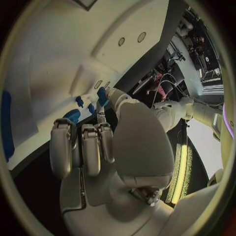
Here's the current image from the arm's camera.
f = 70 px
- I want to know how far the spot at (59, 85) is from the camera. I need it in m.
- 0.069 metres
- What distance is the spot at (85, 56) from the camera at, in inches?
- 2.6 inches
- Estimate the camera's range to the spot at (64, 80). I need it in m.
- 0.070 metres
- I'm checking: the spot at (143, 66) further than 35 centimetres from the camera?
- no
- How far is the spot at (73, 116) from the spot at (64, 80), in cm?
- 10.0 centimetres
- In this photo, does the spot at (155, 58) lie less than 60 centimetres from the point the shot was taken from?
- yes
